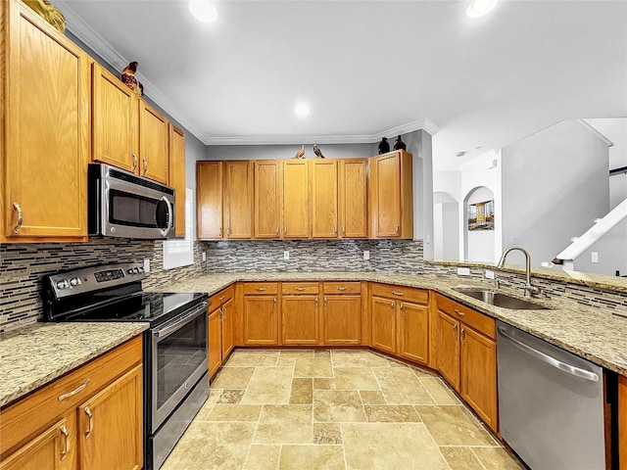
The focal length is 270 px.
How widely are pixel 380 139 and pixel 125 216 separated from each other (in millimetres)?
3077

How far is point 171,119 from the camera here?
2.95 metres

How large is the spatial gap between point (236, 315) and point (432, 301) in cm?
212

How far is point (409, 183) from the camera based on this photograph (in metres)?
3.29

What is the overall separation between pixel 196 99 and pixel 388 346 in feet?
10.7

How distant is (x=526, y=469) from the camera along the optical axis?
1.59m

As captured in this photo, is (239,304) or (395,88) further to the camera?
(239,304)

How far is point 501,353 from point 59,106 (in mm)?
2781

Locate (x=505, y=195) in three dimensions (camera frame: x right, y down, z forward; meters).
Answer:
(3.35, -0.69, 4.78)

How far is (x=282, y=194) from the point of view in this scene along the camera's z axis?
3.50 metres

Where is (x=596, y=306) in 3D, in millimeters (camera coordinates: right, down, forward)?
(1792, 457, 1733)

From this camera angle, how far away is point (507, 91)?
260cm

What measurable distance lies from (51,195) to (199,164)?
7.84ft

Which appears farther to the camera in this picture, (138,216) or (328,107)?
(328,107)

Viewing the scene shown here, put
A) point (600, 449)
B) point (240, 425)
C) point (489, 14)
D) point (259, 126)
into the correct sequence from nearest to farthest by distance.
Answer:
point (600, 449) → point (489, 14) → point (240, 425) → point (259, 126)

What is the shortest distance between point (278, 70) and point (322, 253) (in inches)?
90.1

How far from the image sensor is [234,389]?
2.45 metres

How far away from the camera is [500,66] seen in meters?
2.18

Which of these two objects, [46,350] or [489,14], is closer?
[46,350]

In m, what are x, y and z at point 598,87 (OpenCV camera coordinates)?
(2.66, -1.38, 2.55)

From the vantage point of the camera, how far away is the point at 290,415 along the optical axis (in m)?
2.08

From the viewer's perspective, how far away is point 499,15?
5.50ft

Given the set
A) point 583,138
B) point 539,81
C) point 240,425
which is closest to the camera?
point 240,425
